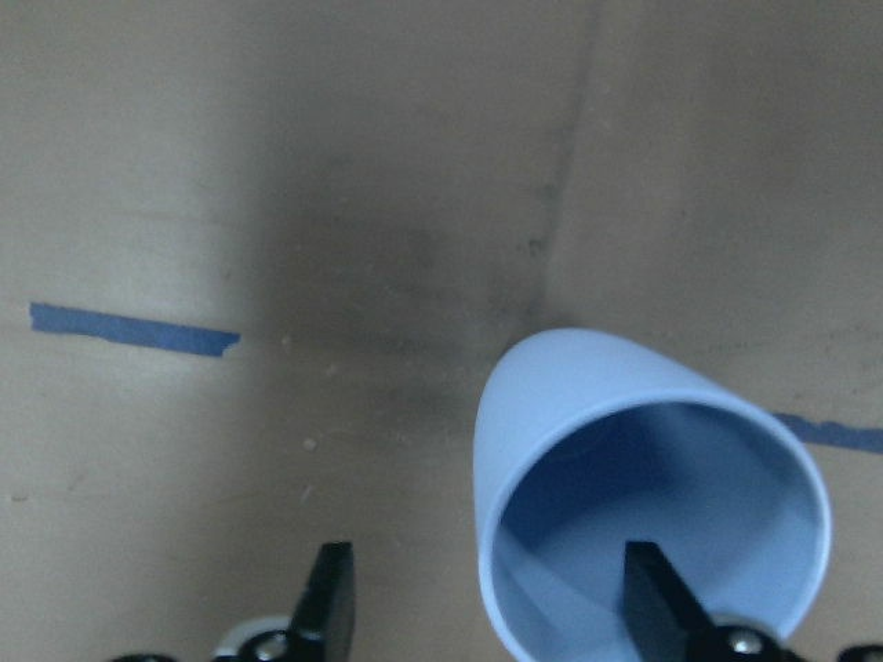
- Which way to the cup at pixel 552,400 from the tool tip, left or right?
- right
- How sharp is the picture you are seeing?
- Somewhat soft and grainy
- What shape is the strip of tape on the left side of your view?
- A thin, straight strip
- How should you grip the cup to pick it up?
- Put one finger inside the opening and the other outside, then close gently on the wall.
